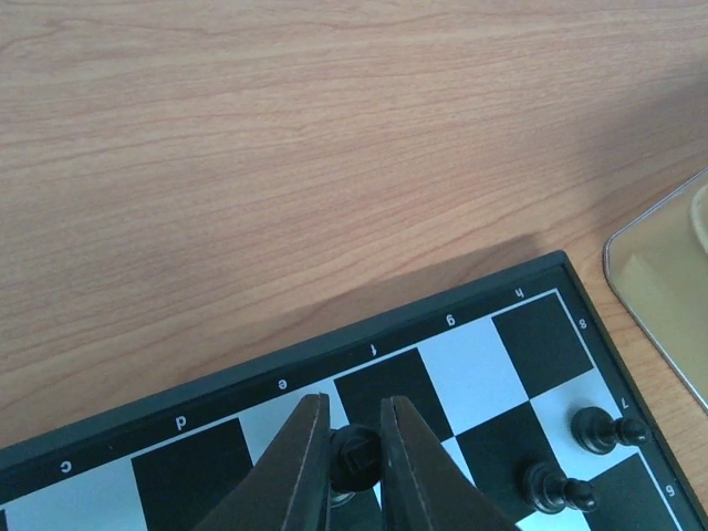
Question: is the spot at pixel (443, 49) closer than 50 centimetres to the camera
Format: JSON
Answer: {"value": true}

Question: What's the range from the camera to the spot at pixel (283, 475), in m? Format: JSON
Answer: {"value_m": 0.062}

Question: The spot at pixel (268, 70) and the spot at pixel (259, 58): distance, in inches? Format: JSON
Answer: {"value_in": 0.3}

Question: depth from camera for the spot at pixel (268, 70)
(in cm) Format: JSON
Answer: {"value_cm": 19.9}

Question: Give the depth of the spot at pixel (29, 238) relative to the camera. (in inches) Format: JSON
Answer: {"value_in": 6.1}

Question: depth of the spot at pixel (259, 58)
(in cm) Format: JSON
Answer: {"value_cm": 20.0}

